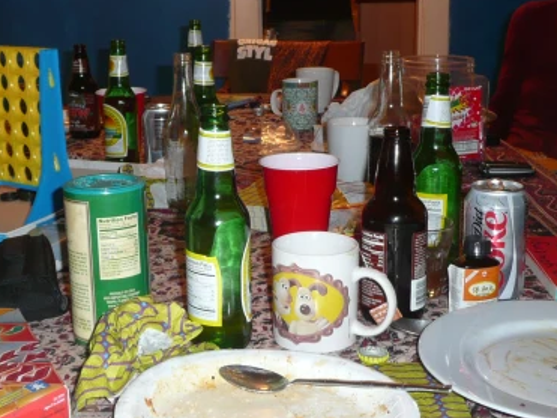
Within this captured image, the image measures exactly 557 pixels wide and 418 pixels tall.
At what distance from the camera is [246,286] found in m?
0.88

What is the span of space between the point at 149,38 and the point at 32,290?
11.2 ft

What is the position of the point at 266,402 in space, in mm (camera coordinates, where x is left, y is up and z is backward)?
(11, -175, -751)

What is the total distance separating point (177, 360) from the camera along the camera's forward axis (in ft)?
2.59

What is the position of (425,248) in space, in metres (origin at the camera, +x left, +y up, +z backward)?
(-0.17, -0.05, -0.96)

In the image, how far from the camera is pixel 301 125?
195 cm

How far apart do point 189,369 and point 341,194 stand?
0.73 metres

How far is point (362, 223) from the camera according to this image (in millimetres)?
970

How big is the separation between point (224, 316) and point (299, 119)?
1.13 meters

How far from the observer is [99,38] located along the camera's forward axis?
4.21m

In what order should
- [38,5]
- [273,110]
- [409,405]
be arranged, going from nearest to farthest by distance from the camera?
[409,405], [273,110], [38,5]

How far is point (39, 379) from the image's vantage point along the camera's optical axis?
27.9 inches

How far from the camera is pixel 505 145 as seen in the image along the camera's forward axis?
6.87ft

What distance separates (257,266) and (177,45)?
10.6 ft

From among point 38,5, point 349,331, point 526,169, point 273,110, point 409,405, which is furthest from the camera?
point 38,5

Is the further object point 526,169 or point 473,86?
point 473,86

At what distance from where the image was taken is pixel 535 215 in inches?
55.6

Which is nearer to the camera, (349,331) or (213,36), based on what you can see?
(349,331)

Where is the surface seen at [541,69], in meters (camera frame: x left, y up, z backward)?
(-0.84, 0.44, -2.68)

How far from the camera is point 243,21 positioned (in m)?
4.22

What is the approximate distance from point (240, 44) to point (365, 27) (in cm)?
298

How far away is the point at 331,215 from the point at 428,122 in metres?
0.27
